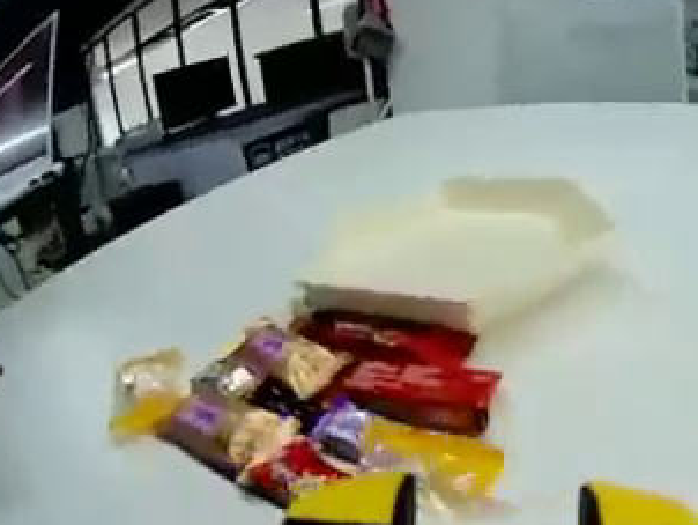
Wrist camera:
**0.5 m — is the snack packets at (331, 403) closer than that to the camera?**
yes

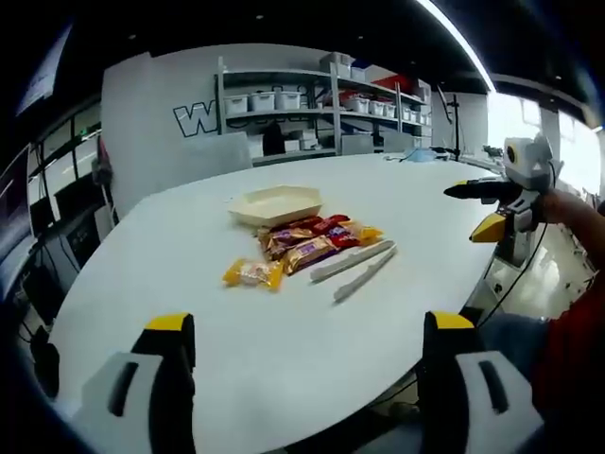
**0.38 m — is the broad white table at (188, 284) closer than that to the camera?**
yes

